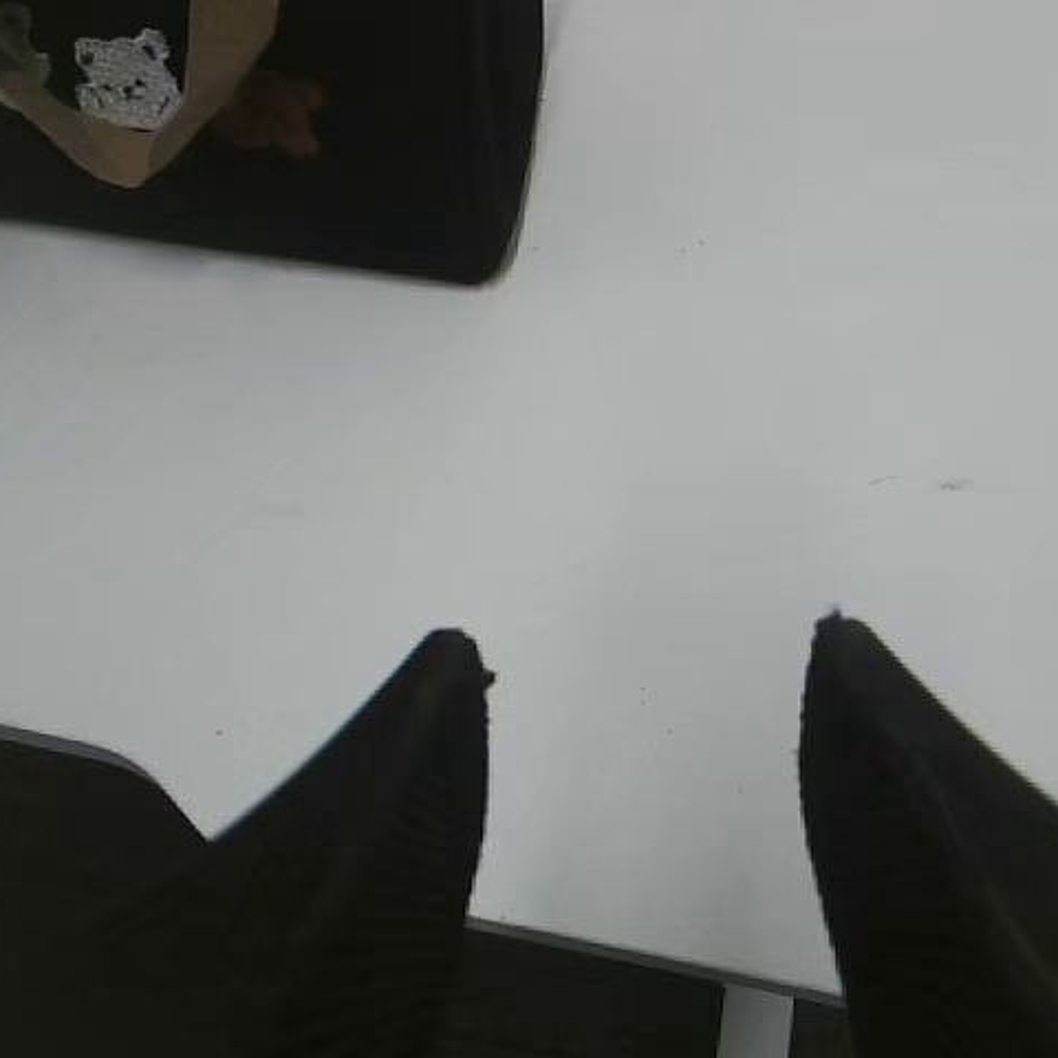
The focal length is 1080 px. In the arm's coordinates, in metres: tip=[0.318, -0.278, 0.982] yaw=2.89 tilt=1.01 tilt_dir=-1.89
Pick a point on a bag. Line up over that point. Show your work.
Bag: pixel (135, 120)
Going straight down, the gripper lands at: (559, 1013)
Gap right in the image ~ -0.154 m
Gap up in the image ~ 0.263 m
Image right, in the arm's axes = (cos(yaw), sin(yaw)) = (cos(2.89), sin(2.89)) = (-0.969, 0.249)
Image up, in the arm's axes = (-sin(yaw), cos(yaw)) = (-0.249, -0.969)
Move = gap right * image right + gap up * image up = -0.154 * (-0.969, 0.249) + 0.263 * (-0.249, -0.969) = (0.084, -0.293) m
Goal = tip + move = (0.318, -0.278) + (0.084, -0.293) = (0.402, -0.571) m
Distance to move = sqrt(0.084**2 + (-0.293)**2) = 0.305 m
Lined up already (within 0.02 m)? 0.305 >= 0.02, so no
